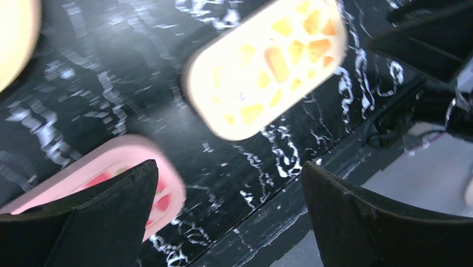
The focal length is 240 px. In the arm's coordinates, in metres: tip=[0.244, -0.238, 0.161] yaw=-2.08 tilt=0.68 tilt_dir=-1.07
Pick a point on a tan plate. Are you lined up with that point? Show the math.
Tan plate: at (261, 67)
Spot straight below the gripper: (180, 114)
Error right in the image ≈ 0.075 m
Error up in the image ≈ 0.054 m
Image right, in the arm's axes = (cos(yaw), sin(yaw)) = (cos(-2.08), sin(-2.08)) = (-0.487, -0.873)
Image up, in the arm's axes = (-sin(yaw), cos(yaw)) = (0.873, -0.487)
Move = error right × image right + error up × image up = 0.075 × (-0.487, -0.873) + 0.054 × (0.873, -0.487) = (0.011, -0.092) m
New position = tip + move = (0.244, -0.238) + (0.011, -0.092) = (0.255, -0.330) m
Length of the move = √(0.011² + (-0.092)²) = 0.093 m
Lined up (within 0.02 m)? 0.093 ≥ 0.02, so no
